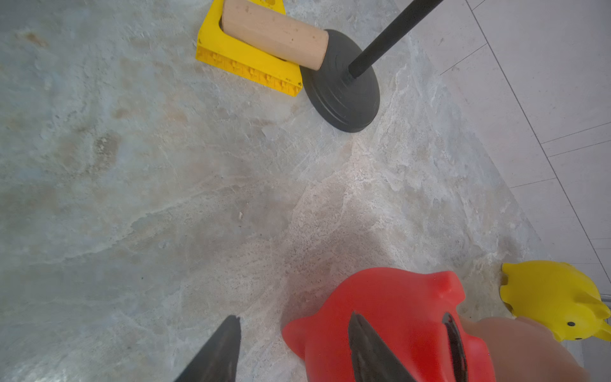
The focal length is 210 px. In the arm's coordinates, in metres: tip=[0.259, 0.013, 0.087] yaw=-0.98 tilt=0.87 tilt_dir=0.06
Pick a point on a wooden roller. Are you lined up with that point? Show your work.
Wooden roller: at (291, 40)
Going straight down, the gripper lands at: (243, 297)
Gap right in the image ≈ 0.019 m
Gap up in the image ≈ 0.197 m
Image right, in the arm's axes = (cos(yaw), sin(yaw)) = (cos(-0.98), sin(-0.98)) = (0.557, -0.830)
Image up, in the arm's axes = (-sin(yaw), cos(yaw)) = (0.830, 0.557)
Move = gap right · image right + gap up · image up = 0.019 · (0.557, -0.830) + 0.197 · (0.830, 0.557) = (0.174, 0.094) m
New position = tip + move = (0.259, 0.013) + (0.174, 0.094) = (0.433, 0.107) m
Distance to move = √(0.174² + 0.094²) = 0.198 m
Lined up (within 0.02 m)? 0.198 ≥ 0.02, so no
